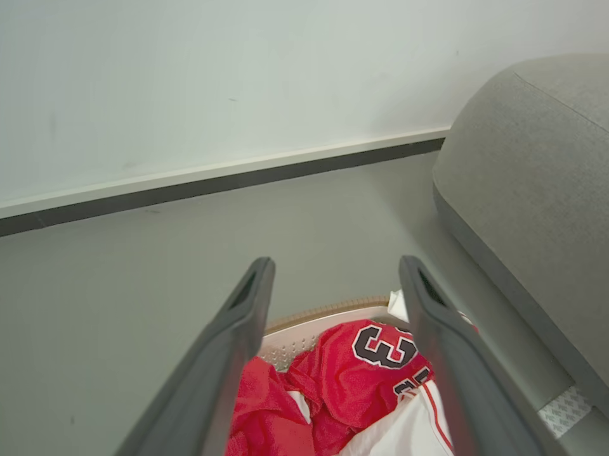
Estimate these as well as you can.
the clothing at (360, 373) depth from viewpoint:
13.6 inches
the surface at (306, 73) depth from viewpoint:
23.0 inches
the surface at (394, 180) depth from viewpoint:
30.1 inches
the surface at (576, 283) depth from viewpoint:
14.0 inches
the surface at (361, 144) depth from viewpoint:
29.1 inches
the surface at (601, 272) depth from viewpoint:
12.8 inches
